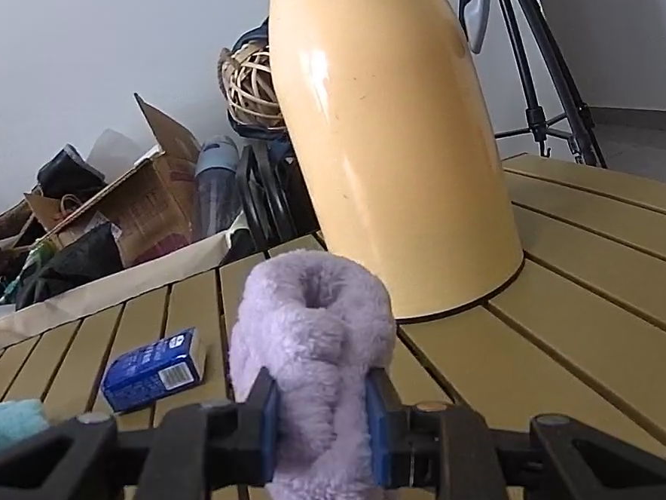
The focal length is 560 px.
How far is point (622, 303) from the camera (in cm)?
30.3
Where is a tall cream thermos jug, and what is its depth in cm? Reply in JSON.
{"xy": [377, 87], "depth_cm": 32.9}
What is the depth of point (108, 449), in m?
0.082
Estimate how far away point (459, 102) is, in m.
0.342
